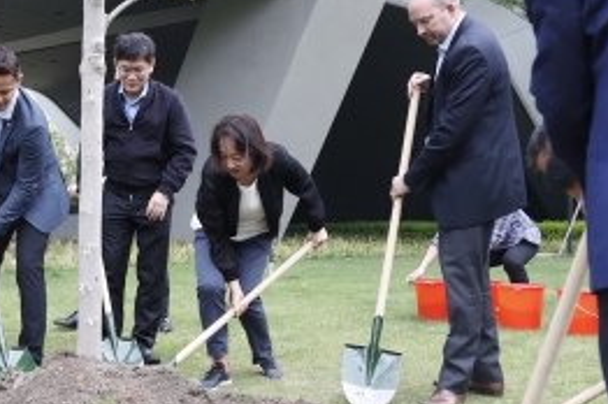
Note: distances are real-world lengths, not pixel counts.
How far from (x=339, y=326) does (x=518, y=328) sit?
4.31ft

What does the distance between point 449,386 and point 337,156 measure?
765 inches

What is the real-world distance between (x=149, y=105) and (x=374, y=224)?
1779 centimetres

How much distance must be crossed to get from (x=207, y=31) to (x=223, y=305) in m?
12.0

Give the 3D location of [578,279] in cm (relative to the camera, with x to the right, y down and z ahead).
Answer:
(64, 19, 272)

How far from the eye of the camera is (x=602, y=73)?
238 cm

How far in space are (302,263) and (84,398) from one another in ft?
37.6

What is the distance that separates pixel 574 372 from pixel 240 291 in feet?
6.45

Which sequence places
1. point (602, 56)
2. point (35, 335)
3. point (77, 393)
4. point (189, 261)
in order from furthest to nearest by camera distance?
point (189, 261) → point (35, 335) → point (77, 393) → point (602, 56)

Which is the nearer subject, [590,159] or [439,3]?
[590,159]

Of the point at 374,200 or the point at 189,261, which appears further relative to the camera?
the point at 374,200

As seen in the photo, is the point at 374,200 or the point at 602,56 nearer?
the point at 602,56

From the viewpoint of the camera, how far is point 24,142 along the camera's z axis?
6062mm

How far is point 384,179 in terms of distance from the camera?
26052 millimetres

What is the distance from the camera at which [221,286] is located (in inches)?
244

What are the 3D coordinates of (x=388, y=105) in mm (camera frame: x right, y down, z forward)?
(1762, -2051, 24135)

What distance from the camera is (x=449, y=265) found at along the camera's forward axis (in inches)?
218

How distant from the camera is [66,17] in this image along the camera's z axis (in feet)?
64.4

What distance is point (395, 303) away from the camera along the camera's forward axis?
1019 cm

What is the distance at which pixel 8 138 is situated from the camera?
20.0 feet

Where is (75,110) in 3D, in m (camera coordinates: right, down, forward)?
(-5.83, -2.36, 27.57)

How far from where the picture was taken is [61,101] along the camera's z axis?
88.6 feet

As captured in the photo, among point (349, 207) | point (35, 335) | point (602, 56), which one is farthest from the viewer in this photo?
point (349, 207)
